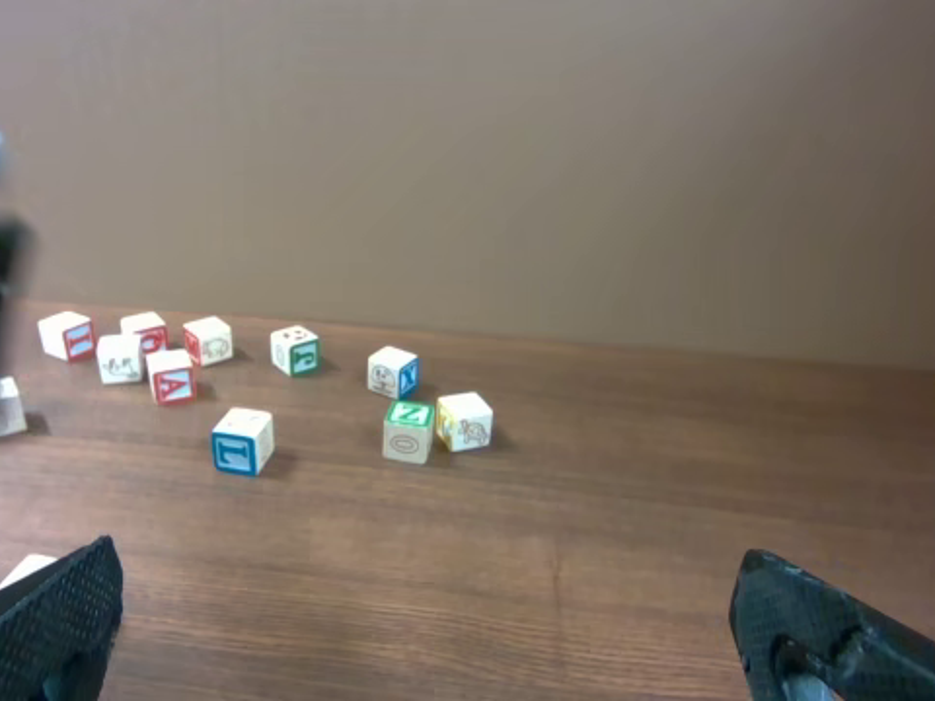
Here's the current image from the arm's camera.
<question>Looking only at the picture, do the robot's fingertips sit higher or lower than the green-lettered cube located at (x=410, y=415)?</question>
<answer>The robot's fingertips are lower in the picture.</answer>
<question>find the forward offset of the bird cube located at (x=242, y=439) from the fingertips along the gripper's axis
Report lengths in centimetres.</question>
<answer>Roughly 27.1 cm.</answer>
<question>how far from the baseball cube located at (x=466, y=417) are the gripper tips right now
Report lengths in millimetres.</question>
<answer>Roughly 349 mm.</answer>
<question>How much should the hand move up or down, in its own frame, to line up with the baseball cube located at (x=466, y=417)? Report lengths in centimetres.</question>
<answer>The TCP, moving up or down in the gripper's own frame to center on the baseball cube located at (x=466, y=417), needs to go 15.6 cm down.</answer>
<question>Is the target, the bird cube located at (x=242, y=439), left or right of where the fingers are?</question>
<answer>Looks like left.</answer>
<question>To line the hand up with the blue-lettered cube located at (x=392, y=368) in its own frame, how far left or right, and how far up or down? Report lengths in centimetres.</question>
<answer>To line the gripper up with the blue-lettered cube located at (x=392, y=368) in its own frame, it should move 3.1 cm to the left and 15.3 cm down.</answer>
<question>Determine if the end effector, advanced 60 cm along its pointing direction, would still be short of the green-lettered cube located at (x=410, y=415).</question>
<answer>Nope.</answer>
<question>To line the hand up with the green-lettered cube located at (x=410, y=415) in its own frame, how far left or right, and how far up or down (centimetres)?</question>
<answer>Go 1.5 cm to the left and 15.1 cm down.</answer>
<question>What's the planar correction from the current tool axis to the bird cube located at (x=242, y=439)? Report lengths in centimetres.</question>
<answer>To line the gripper up with the bird cube located at (x=242, y=439) in its own frame, it should move 12.1 cm to the left and 14.9 cm down.</answer>
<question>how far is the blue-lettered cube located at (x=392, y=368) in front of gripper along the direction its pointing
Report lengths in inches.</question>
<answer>15.0 in or so.</answer>
